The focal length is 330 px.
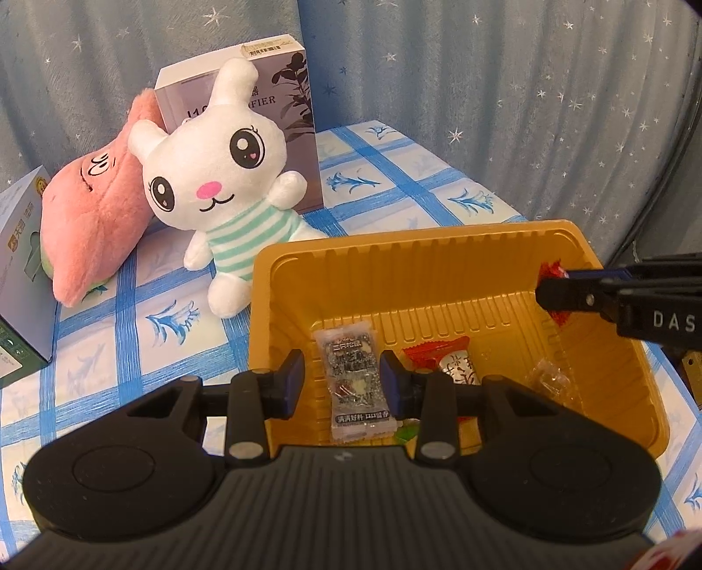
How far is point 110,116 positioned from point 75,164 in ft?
0.72

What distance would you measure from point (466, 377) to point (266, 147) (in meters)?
0.21

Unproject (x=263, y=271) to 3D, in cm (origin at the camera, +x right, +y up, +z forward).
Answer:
(-5.3, 0.4, 21.7)

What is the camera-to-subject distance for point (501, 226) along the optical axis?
23.5 cm

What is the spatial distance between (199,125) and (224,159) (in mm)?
37

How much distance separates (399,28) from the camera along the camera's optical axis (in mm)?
405

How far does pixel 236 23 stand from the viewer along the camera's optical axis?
31.5 cm

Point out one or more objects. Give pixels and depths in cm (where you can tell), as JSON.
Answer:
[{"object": "grey snack packet", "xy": [352, 377], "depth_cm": 21.2}, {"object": "clear wrapper", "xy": [548, 379]}, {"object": "pink plush", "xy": [91, 210], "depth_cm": 24.7}, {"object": "white plush rabbit", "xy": [219, 184], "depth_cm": 21.2}, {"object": "grey box", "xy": [289, 114], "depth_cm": 27.1}, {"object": "yellow plastic tray", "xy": [438, 259], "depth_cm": 24.0}]

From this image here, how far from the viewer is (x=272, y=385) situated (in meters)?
0.10

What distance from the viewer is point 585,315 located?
217 mm

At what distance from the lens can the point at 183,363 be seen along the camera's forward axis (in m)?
0.25

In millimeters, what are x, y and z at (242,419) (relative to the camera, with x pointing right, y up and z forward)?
(-24, -34, 72)

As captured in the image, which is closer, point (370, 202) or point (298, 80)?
point (298, 80)

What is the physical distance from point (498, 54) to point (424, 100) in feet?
0.56

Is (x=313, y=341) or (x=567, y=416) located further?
(x=313, y=341)

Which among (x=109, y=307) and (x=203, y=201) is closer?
(x=203, y=201)

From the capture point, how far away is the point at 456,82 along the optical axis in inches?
19.03

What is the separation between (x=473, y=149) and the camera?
0.59 m
